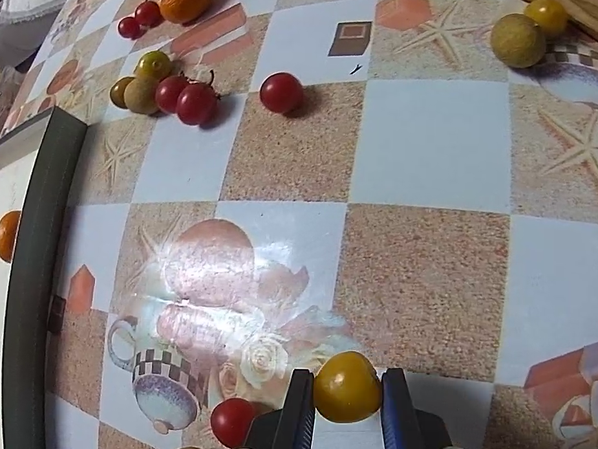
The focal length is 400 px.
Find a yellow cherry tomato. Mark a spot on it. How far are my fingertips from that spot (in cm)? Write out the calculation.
Where the fingertips would meet: at (348, 392), depth ≈ 12.9 cm
Yellow cherry tomato: at (347, 386), depth ≈ 11.3 cm
Ahead = object depth − fingertip depth = 11.3 − 12.9 = -1.6 cm
Right of the fingertips ≈ 0.0 cm
Down from the fingertips ≈ -0.6 cm
Distance = √(ahead² + right² + down²) = √((-1.6)² + 0.0² + (-0.6)²) = 1.7 cm
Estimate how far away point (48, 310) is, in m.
0.217
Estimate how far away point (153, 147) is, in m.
0.208
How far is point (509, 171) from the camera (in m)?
0.146
